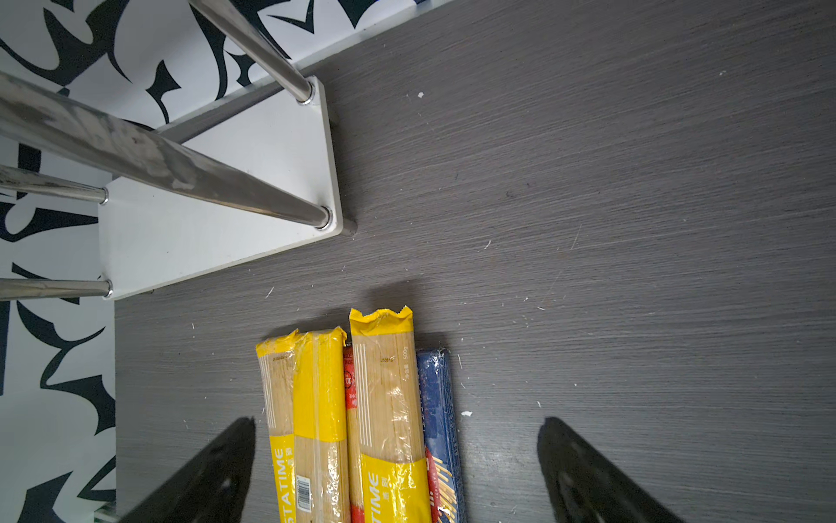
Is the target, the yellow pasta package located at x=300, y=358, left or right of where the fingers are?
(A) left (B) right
A
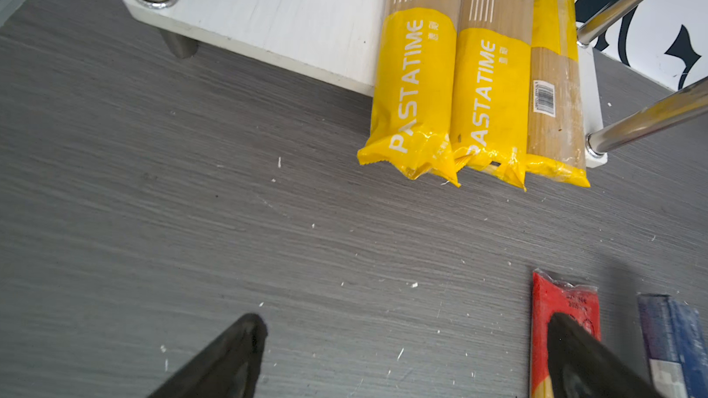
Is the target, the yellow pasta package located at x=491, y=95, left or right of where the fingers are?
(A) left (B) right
B
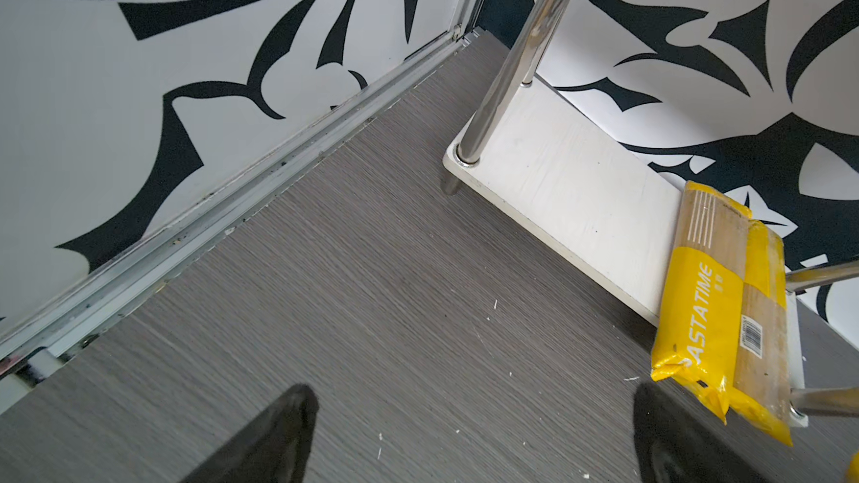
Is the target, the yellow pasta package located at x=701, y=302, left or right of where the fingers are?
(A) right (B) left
A
